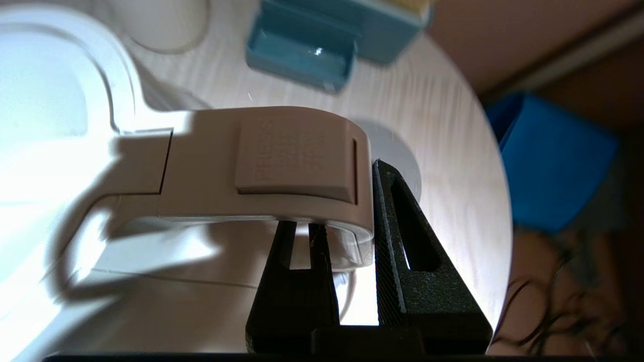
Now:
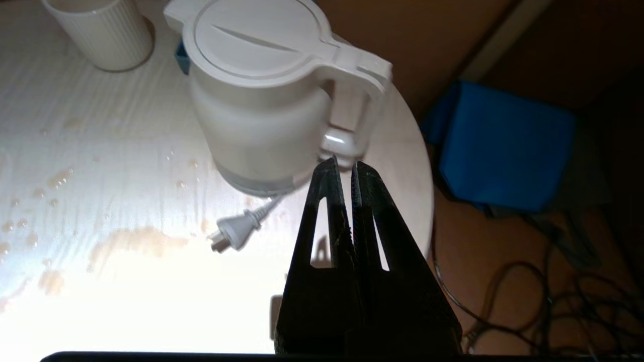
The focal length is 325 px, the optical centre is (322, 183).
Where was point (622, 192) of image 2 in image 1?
[638, 224]
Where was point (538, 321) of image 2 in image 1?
[537, 334]
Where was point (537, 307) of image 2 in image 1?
[538, 321]
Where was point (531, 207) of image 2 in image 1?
[552, 228]
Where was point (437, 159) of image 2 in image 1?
hidden
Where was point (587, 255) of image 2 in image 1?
[589, 276]
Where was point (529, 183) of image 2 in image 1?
[558, 205]
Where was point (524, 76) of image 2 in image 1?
[581, 95]
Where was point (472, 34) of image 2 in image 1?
[548, 44]
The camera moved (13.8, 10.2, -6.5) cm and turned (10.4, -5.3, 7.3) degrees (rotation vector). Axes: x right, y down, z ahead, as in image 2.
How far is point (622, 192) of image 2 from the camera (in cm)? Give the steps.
In image 1: (638, 224)
Lens distortion: small
Corrected for the turn = (638, 224) rotated by (-10.4, 5.3, -7.3) degrees = (721, 245)
Shift in x = 721 - 622 = 99 px
Pixels from centre = 721 - 322 = 399 px
Depth = (focal length * move right - pixels from centre * move ahead) / shift = (325 * 13.8 - 399 * (-6.5)) / 99 = (4485 - (-2593.5)) / 99 = 7078.5 / 99 = 71.5 cm
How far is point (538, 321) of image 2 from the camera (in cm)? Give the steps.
In image 1: (537, 334)
Lens distortion: small
Corrected for the turn = (537, 334) rotated by (-10.4, 5.3, -7.3) degrees = (636, 391)
Shift in x = 636 - 538 = 98 px
Pixels from centre = 636 - 322 = 314 px
Depth = (focal length * move right - pixels from centre * move ahead) / shift = (325 * 13.8 - 314 * (-6.5)) / 98 = (4485 - (-2041)) / 98 = 6526 / 98 = 66.6 cm
